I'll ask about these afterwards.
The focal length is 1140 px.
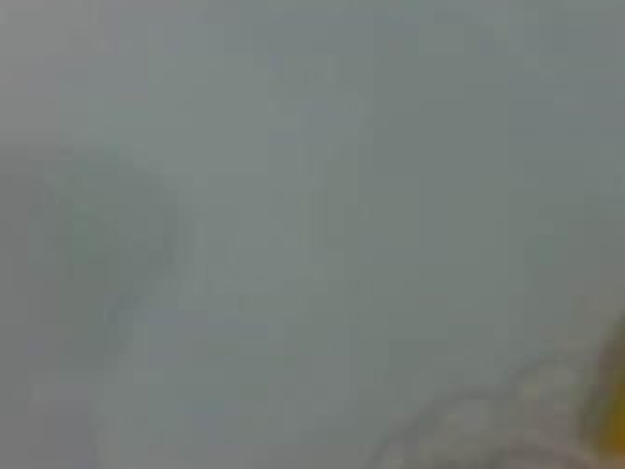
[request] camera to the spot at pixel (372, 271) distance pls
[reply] The range from the camera to the spot at pixel (372, 271) is 311 mm.
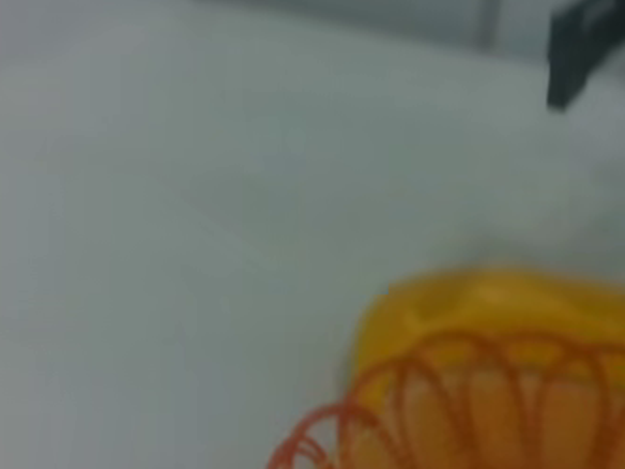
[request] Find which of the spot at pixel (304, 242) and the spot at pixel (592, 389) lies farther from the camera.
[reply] Comparing the spot at pixel (592, 389) and the spot at pixel (304, 242), the more distant object is the spot at pixel (304, 242).
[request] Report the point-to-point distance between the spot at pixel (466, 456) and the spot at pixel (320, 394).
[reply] Between the spot at pixel (466, 456) and the spot at pixel (320, 394), the distance is 82 mm.
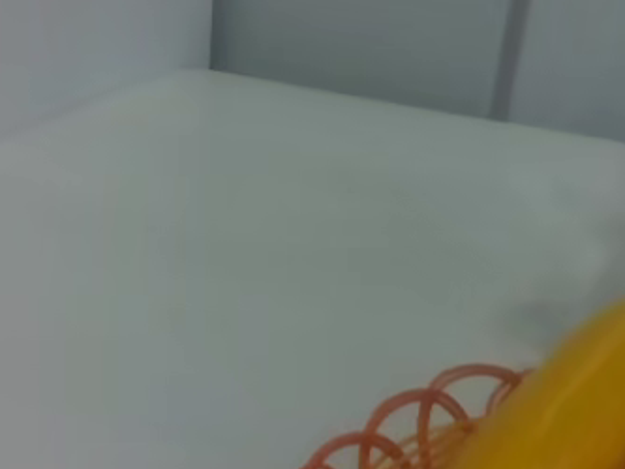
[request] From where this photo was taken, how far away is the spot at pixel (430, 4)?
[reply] Relative to the camera, the spot at pixel (430, 4) sits at a depth of 935 mm.
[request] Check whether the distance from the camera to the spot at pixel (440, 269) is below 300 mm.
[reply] No.
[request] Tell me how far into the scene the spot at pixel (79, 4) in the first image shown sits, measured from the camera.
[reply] In camera coordinates, the spot at pixel (79, 4) in the first image shown has a depth of 305 mm.
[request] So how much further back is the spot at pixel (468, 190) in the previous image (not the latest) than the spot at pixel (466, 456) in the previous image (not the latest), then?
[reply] Compared with the spot at pixel (466, 456) in the previous image (not the latest), the spot at pixel (468, 190) in the previous image (not the latest) is farther from the lens by 268 mm.
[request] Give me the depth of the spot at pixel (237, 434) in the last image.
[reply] By my estimate, the spot at pixel (237, 434) in the last image is 415 mm from the camera.
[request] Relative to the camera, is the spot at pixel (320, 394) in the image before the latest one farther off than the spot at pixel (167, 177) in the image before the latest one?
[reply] No.
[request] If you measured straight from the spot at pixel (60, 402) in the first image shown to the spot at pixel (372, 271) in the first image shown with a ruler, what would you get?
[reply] The distance separating the spot at pixel (60, 402) in the first image shown and the spot at pixel (372, 271) in the first image shown is roughly 100 mm.
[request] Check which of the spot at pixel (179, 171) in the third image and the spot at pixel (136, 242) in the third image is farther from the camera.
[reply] When the spot at pixel (179, 171) in the third image and the spot at pixel (136, 242) in the third image are compared by camera distance, the farther is the spot at pixel (179, 171) in the third image.
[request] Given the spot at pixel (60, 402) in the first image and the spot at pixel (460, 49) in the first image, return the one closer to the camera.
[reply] Between the spot at pixel (60, 402) in the first image and the spot at pixel (460, 49) in the first image, the one that comes first in depth is the spot at pixel (60, 402) in the first image.
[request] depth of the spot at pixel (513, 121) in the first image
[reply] From where the picture was taken, the spot at pixel (513, 121) in the first image is about 372 mm away.
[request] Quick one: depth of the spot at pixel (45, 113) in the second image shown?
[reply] Seen from the camera, the spot at pixel (45, 113) in the second image shown lies at a depth of 679 mm.
